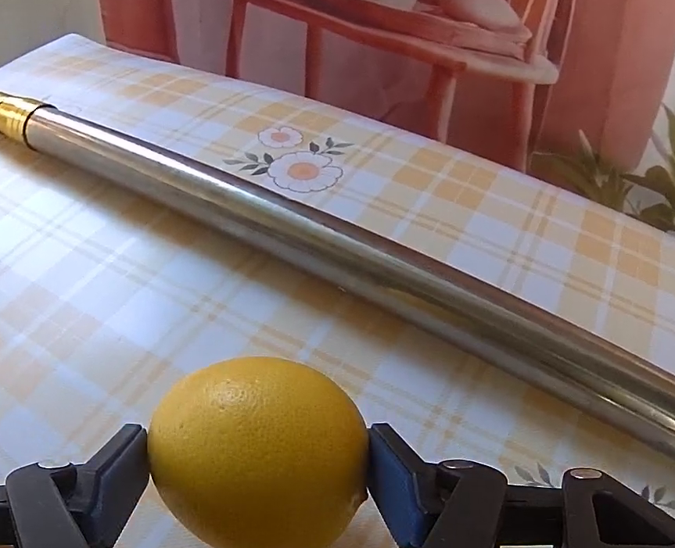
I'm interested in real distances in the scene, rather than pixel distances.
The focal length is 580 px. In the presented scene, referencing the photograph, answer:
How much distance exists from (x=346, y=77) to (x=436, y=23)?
0.148 meters

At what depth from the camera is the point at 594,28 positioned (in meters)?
0.497

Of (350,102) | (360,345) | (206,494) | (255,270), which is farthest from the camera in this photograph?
(350,102)

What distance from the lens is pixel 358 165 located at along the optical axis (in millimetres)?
326

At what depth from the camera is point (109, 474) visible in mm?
97

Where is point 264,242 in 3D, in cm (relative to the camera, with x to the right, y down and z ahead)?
(-3.1, -1.3, 24.8)

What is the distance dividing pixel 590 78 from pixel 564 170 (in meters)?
0.112

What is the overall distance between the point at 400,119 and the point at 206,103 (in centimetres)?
35.6

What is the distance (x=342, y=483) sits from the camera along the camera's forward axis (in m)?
0.118

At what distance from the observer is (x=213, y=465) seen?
0.367ft

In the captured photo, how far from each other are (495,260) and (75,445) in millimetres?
201

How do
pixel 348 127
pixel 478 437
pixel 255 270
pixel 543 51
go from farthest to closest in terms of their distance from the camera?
pixel 543 51 → pixel 348 127 → pixel 255 270 → pixel 478 437

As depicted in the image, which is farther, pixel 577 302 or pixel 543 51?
pixel 543 51

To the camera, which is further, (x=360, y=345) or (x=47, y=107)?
(x=47, y=107)

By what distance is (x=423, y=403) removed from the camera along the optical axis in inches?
8.31

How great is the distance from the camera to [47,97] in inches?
15.02

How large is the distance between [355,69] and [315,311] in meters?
0.513

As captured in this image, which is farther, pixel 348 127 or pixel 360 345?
pixel 348 127

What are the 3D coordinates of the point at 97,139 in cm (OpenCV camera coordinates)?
(-12.5, -7.3, 28.7)

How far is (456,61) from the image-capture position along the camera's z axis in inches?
23.67

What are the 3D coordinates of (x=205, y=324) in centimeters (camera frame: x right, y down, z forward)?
(-5.3, 2.1, 23.3)

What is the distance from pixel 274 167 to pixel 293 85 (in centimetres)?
47.5

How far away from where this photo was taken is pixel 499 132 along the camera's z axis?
0.624m
